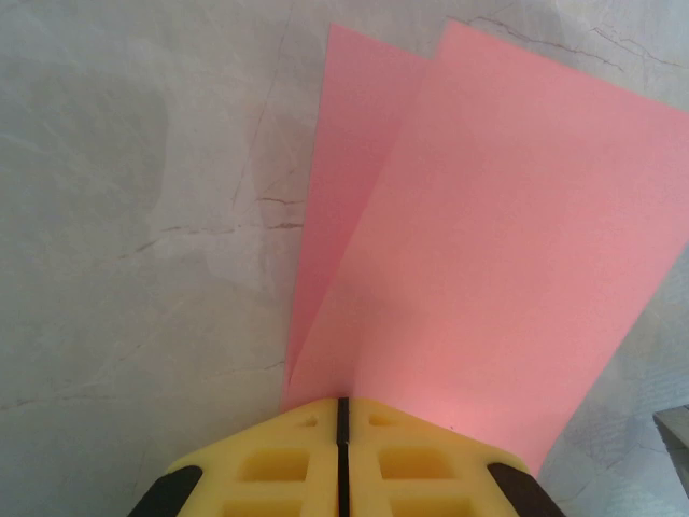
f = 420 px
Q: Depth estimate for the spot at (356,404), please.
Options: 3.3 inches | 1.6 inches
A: 3.3 inches
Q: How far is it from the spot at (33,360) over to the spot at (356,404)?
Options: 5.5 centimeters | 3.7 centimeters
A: 5.5 centimeters
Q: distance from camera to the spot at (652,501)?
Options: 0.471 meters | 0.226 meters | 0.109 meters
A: 0.226 meters
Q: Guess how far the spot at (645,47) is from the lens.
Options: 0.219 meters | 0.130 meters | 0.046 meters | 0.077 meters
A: 0.130 meters
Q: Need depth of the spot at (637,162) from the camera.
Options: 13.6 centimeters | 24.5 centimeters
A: 13.6 centimeters
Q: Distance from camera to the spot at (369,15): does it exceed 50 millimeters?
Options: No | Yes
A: Yes
